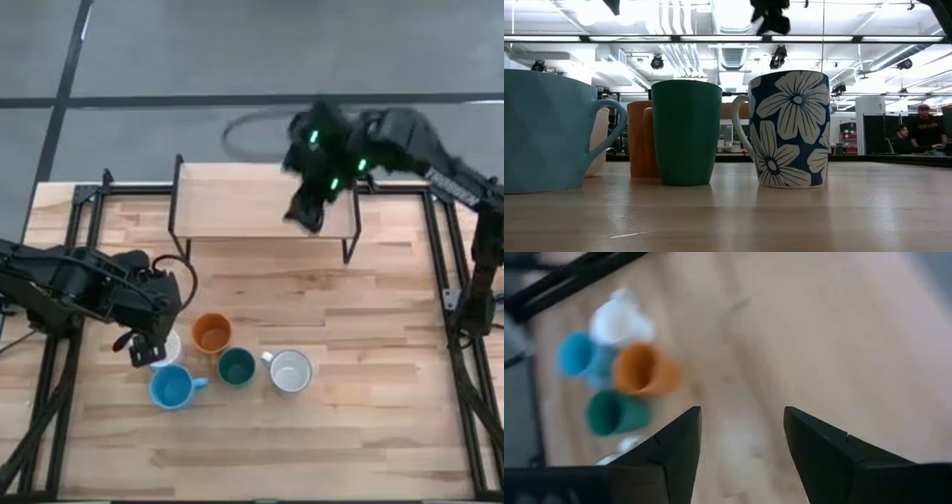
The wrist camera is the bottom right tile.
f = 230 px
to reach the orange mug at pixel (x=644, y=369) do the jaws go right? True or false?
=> false
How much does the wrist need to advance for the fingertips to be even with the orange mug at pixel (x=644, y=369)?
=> 322 millimetres
